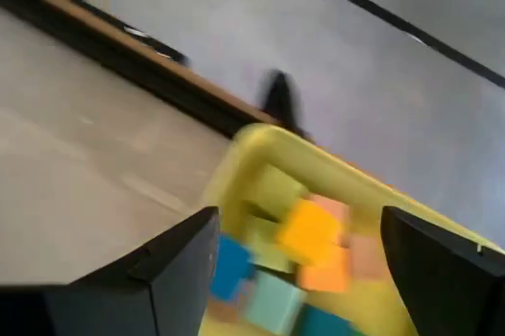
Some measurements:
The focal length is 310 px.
1. Want the yellow tray at (371, 306) closer to the image centre? Push it from which side, right or left?
right
2. If the yellow tray at (371, 306) were slid sideways to the nearer side edge of the photo, which edge would it reach, left or right?
right
